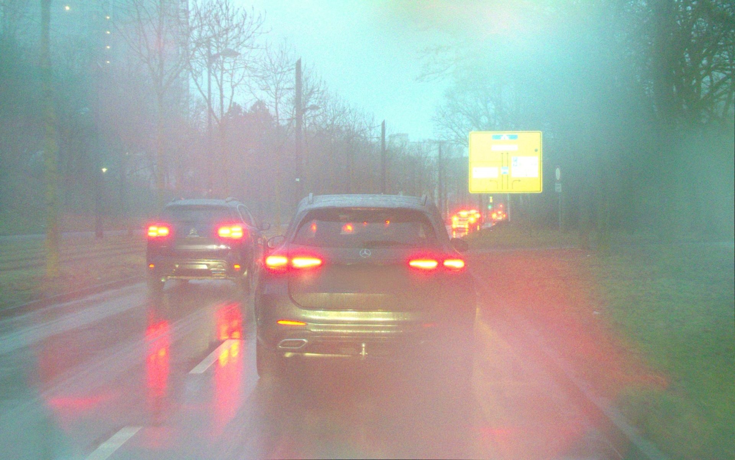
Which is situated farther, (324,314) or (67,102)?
(67,102)

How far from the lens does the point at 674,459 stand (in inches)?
299

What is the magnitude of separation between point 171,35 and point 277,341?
2446 centimetres

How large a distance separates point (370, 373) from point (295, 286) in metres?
0.88

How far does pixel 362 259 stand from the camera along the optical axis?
10167 mm

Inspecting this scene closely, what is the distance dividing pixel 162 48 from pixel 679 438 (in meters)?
27.8

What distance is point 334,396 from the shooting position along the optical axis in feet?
33.1

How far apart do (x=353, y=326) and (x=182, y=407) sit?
1437 millimetres

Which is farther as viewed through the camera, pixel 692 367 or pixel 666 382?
pixel 692 367

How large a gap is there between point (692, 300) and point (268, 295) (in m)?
11.0

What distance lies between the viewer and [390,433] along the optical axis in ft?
33.0

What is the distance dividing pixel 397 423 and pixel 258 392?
3.60 feet

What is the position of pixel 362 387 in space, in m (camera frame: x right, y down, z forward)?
(-0.02, 1.23, 10.05)

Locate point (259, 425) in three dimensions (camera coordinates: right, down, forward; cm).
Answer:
(-81, 152, 1006)

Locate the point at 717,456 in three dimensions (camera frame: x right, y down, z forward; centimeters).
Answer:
(195, 127, 725)

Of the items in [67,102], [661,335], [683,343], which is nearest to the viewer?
[683,343]

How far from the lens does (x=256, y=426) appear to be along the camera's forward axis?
9.91m

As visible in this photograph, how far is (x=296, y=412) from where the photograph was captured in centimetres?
1006

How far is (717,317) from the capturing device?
16.6 m

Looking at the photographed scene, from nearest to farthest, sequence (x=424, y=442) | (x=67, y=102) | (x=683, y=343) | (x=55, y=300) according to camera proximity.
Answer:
(x=424, y=442)
(x=683, y=343)
(x=55, y=300)
(x=67, y=102)

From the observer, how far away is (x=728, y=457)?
744 cm

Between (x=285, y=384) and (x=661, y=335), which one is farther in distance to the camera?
(x=661, y=335)

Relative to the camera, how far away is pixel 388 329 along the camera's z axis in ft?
33.2
